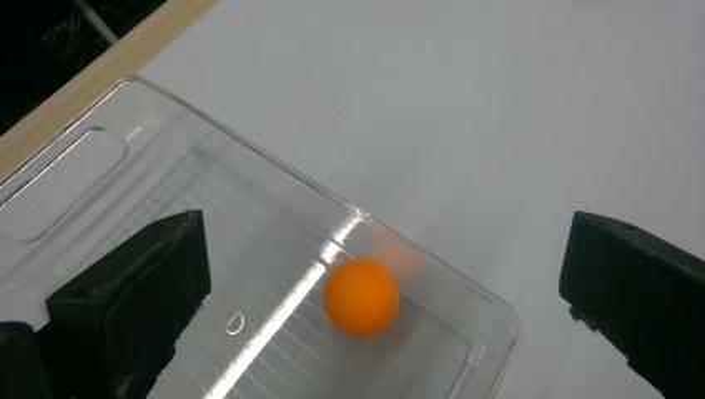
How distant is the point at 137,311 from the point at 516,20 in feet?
1.120

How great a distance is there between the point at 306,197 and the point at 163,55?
0.227 metres

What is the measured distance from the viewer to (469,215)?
0.232 meters

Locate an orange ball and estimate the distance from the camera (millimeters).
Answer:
(359,296), 182 millimeters

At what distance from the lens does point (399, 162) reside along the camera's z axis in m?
0.257

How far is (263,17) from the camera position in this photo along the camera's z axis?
35.3 cm

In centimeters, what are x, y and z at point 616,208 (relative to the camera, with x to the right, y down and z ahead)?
(16.2, 0.5, 22.0)

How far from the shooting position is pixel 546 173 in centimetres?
23.7

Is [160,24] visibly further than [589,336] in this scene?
Yes

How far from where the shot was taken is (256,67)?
32.3 cm

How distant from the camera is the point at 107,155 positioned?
29.1cm

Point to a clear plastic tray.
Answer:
(100,157)

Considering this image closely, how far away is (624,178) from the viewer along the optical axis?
0.227m

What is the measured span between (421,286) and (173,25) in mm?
386

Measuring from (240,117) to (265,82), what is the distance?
0.040 m

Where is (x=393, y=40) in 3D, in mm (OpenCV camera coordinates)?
(35, -138, 312)

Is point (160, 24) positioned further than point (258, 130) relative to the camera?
Yes

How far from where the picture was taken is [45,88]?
116.4 cm

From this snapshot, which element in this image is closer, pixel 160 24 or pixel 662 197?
pixel 662 197
